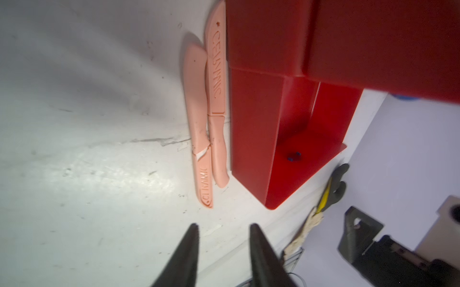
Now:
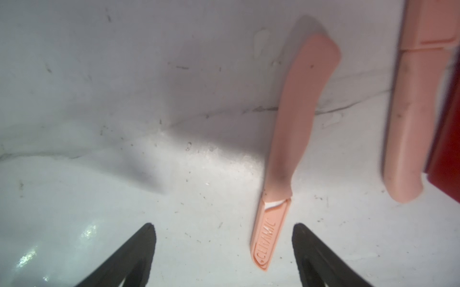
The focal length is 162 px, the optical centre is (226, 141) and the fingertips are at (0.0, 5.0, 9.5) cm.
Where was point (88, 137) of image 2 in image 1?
out of view
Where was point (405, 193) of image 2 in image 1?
[222, 182]
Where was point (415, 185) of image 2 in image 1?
[225, 177]
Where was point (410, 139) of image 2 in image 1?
[218, 154]
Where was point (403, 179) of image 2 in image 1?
[219, 174]
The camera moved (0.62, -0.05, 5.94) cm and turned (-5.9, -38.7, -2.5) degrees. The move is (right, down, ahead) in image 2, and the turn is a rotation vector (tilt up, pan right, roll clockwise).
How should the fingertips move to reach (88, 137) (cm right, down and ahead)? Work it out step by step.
Same point in image 1: out of view, so can't triangulate
Depth by eye ≈ 9.1 cm
Right of the camera = (x − centre x) × depth / focal length = (88 − 226) × 9.1 / 162 = -7.8 cm
Down from the camera = (y − centre y) × depth / focal length = (137 − 141) × 9.1 / 162 = -0.2 cm
Offset = (right, down, depth) − fingertips = (-7.8, -0.2, 9.1) − (0.0, 5.0, 9.5) = (-7.8, -5.2, -0.4) cm
Would closing now pinch that exact spot? no
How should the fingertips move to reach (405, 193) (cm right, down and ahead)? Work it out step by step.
Same point in image 1: (222, 182)
Lens distortion: small
Without the rotation = (222, 182) rotated by (5.9, 38.7, 2.5) degrees = (346, 174)
Disparity in x = 346 − 405 = -59 px
Pixels from centre = 346 − 226 = 120 px
Depth = (focal length × move right − pixels from centre × move ahead) / disparity = (162 × 0.62 − 120 × 5.94) / (-59) = (100.44 − 712.8) / (-59) = -612.36 / (-59) = 10.4 cm
Right of the camera = (x − centre x) × depth / focal length = (405 − 226) × 10.4 / 162 = 11.5 cm
Down from the camera = (y − centre y) × depth / focal length = (193 − 141) × 10.4 / 162 = 3.3 cm
Offset = (right, down, depth) − fingertips = (11.5, 3.3, 10.4) − (0.0, 5.0, 9.5) = (11.5, -1.7, 0.9) cm
Would closing now pinch that exact spot? no
